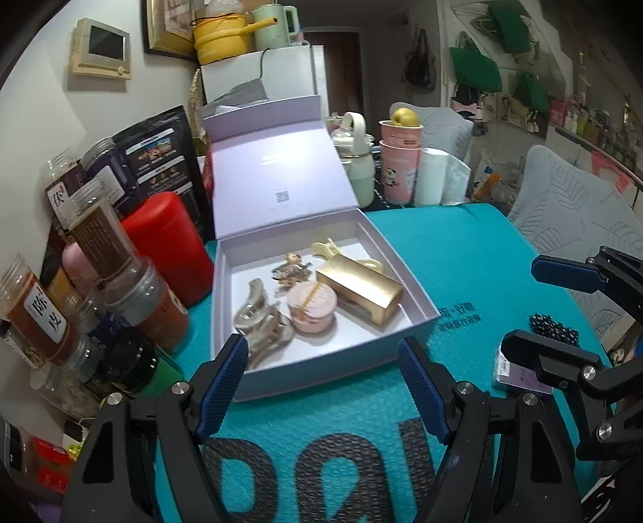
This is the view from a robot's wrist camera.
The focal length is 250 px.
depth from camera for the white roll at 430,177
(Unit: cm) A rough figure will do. 44 centimeters
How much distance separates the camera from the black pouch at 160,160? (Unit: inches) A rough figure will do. 12 inches
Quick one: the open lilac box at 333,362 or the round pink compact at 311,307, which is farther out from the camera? the round pink compact
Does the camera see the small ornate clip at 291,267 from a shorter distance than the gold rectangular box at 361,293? no
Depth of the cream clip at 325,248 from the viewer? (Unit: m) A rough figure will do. 0.36 meters
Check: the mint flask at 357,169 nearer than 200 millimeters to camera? no
